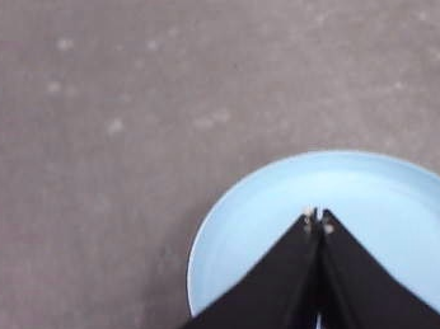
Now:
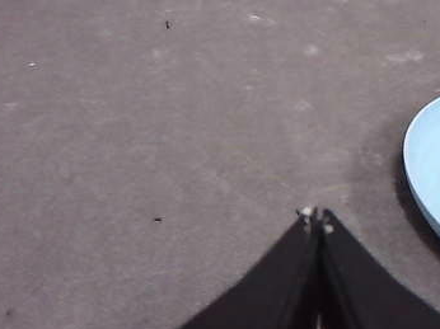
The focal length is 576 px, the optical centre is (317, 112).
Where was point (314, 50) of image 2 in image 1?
[118, 124]
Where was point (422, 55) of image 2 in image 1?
[230, 113]
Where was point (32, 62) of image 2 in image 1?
out of view
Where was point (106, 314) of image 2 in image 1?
out of view
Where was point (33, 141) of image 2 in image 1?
out of view
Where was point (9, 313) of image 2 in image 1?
out of view
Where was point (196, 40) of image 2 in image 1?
out of view
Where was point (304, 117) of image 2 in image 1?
[103, 221]
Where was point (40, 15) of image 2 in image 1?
out of view
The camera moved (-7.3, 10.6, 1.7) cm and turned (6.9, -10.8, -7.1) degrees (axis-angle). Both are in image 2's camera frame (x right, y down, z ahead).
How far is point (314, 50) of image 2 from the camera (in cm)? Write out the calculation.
Same point in image 1: (118, 124)
Lens distortion: small
Corrected for the turn = (118, 124) rotated by (-6.9, 10.8, 7.1) degrees = (228, 174)
Shift in y = 174 - 50 = 124 px
Pixels from centre = 174 - 112 = 62 px
Depth = (focal length · move down - pixels from centre · move ahead) / shift = (576 · 10.6 - 62 · 1.7) / 124 = (6105.6 - 105.4) / 124 = 6000.2 / 124 = 48.4 cm
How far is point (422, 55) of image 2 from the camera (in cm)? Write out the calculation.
Same point in image 1: (230, 113)
Lens distortion: small
Corrected for the turn = (230, 113) rotated by (-6.9, 10.8, 7.1) degrees = (335, 178)
Shift in y = 178 - 55 = 123 px
Pixels from centre = 178 - 112 = 66 px
Depth = (focal length · move down - pixels from centre · move ahead) / shift = (576 · 10.6 - 66 · 1.7) / 123 = (6105.6 - 112.2) / 123 = 5993.4 / 123 = 48.7 cm
